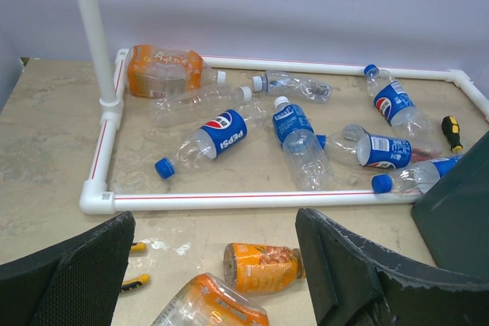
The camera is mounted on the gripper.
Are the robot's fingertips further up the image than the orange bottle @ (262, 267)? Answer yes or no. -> Yes.
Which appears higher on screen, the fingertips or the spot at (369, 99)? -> The spot at (369, 99).
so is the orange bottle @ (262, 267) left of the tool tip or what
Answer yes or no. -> No.
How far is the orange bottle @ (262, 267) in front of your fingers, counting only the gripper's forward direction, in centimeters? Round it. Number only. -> 7
